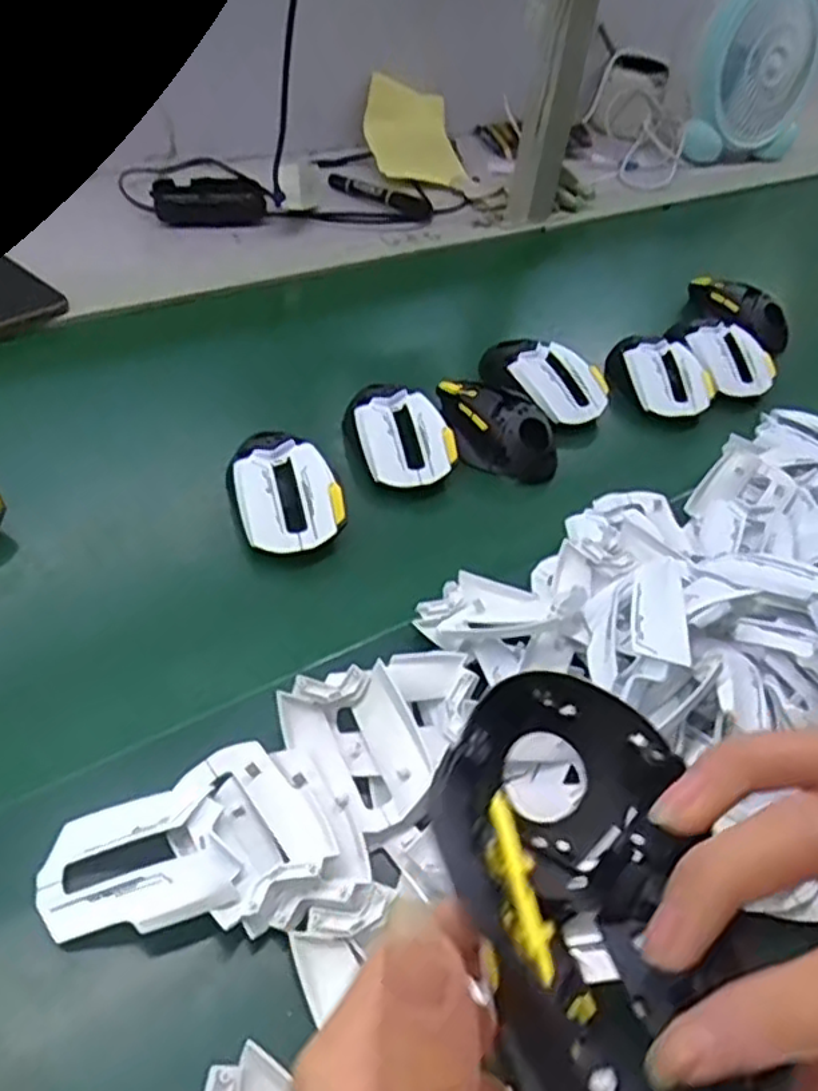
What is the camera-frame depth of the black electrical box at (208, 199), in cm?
81.8
